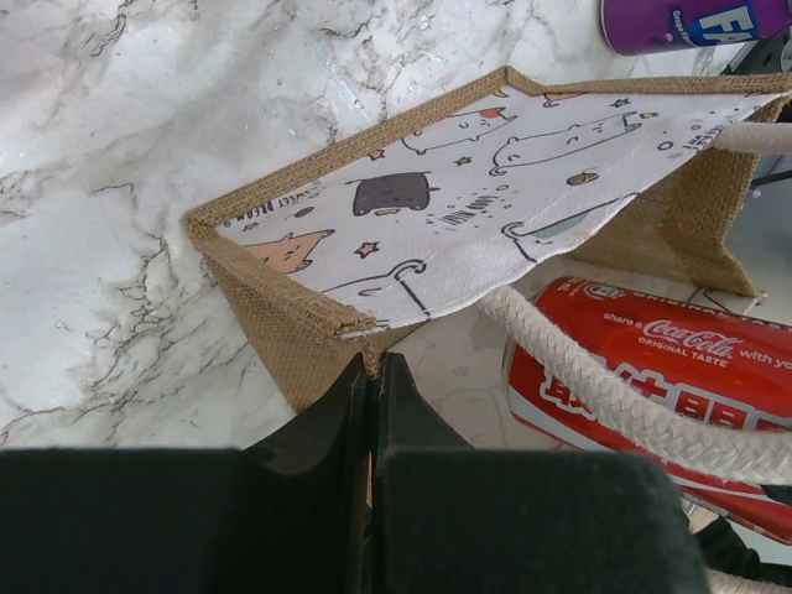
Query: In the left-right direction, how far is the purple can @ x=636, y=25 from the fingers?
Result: Best guess: 166 millimeters to the right.
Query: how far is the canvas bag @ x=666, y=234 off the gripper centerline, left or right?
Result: From here, 136 millimeters to the right.
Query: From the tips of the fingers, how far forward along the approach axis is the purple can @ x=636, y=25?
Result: About 261 millimeters.
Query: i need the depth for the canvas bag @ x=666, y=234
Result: Close to 231 millimeters.
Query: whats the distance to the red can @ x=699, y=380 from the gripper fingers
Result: I'd put it at 98 millimeters.
